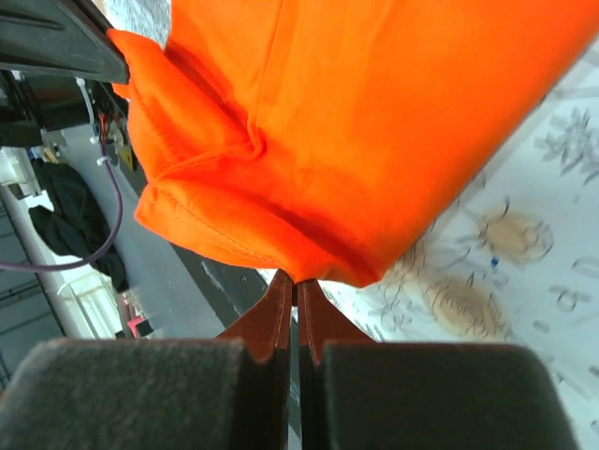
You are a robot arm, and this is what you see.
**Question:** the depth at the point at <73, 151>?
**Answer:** Approx. 663 mm

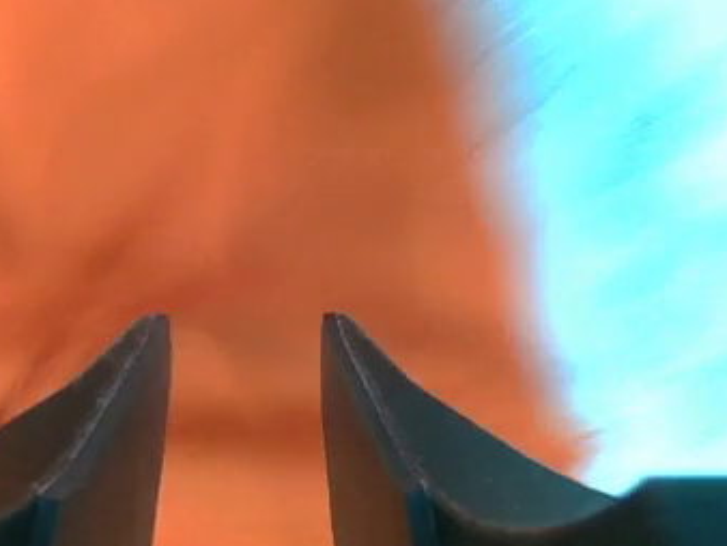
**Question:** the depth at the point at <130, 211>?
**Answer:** Approx. 186 mm

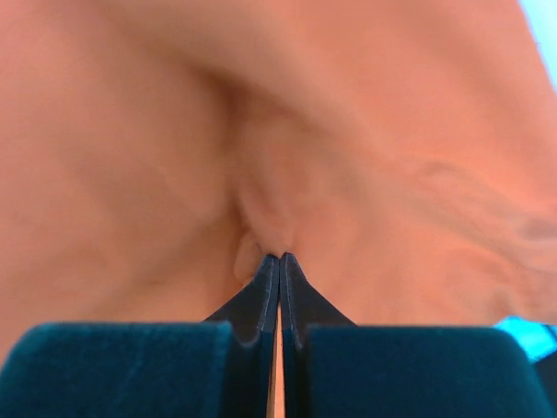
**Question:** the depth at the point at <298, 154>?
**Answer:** Approx. 147 mm

